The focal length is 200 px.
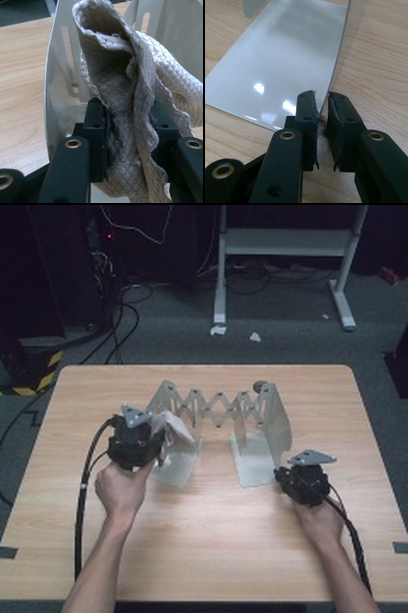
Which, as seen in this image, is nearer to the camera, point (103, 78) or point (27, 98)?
point (103, 78)

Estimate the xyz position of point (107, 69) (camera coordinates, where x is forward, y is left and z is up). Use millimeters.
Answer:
(93, -3, 15)

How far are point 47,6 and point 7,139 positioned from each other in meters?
1.53

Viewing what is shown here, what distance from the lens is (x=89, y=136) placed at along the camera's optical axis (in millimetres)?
77

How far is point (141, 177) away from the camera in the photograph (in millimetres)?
83

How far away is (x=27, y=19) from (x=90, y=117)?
1570 millimetres

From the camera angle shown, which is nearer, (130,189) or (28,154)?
(130,189)

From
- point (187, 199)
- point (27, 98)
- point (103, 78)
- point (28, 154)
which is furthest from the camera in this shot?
point (27, 98)

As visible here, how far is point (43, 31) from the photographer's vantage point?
0.36 m

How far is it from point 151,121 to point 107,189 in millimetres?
36

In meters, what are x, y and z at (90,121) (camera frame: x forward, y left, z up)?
(0.081, 0.004, -0.008)

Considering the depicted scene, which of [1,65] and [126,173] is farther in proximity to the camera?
[1,65]

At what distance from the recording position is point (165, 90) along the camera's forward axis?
0.10m

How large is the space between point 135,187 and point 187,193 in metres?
0.02

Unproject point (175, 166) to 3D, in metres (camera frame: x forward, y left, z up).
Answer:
(0.073, -0.027, -0.024)

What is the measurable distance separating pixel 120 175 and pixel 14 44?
1.075 ft

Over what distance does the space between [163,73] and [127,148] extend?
41 millimetres

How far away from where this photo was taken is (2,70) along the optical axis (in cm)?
30.3

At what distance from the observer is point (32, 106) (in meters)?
0.27

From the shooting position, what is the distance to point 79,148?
68 millimetres

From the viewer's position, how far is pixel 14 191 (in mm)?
54

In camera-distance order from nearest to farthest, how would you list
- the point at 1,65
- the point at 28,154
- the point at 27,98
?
the point at 28,154, the point at 27,98, the point at 1,65

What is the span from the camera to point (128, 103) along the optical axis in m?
0.09
